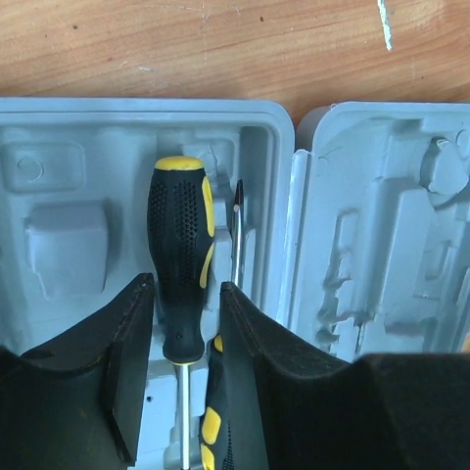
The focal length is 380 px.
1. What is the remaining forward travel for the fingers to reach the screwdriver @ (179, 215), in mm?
10
